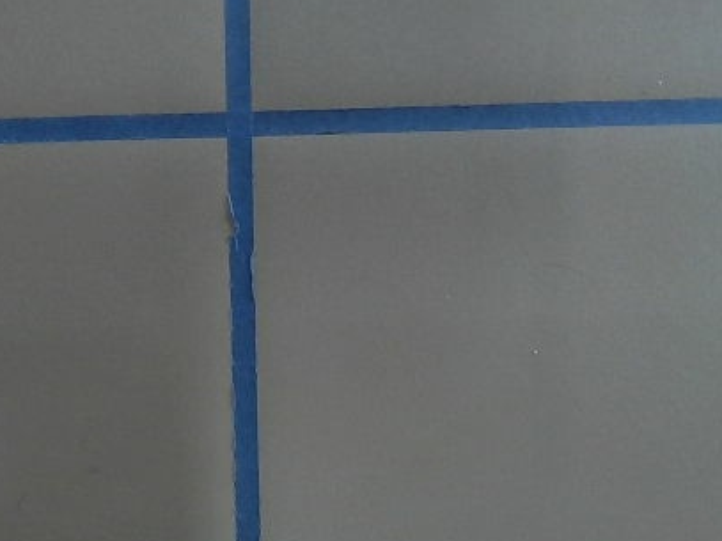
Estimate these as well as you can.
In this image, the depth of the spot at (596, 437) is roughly 333 mm.
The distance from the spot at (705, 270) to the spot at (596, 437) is 79 mm.
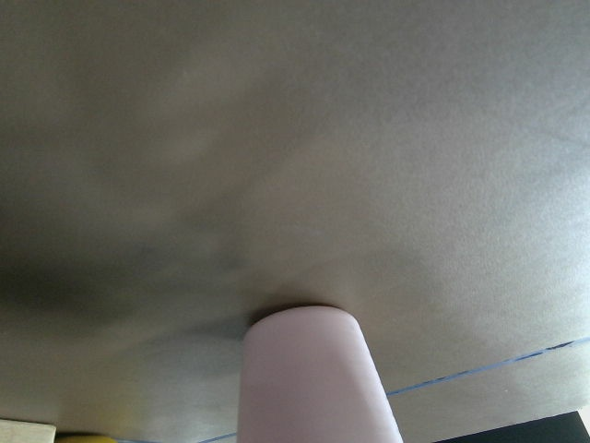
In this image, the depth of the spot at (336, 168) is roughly 124 mm.
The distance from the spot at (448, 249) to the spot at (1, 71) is 154 mm.
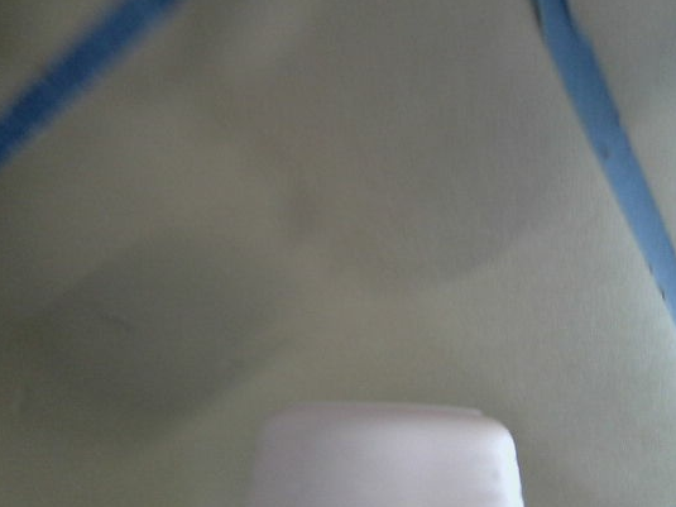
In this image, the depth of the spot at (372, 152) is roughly 173 mm.
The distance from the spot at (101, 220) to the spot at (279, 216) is 55 mm.
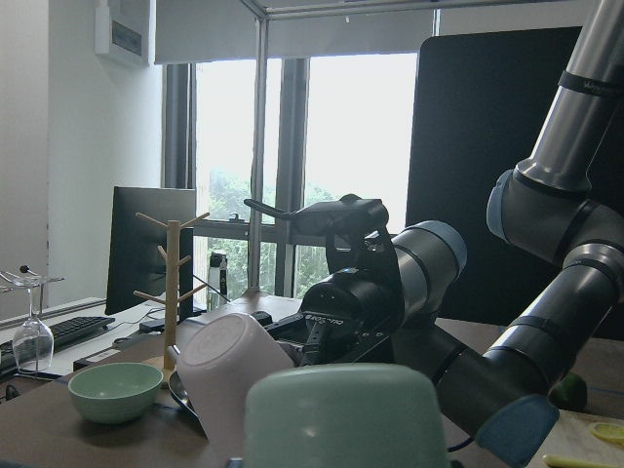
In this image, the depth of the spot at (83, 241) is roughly 2548 mm.
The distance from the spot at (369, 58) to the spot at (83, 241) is 2000 mm.
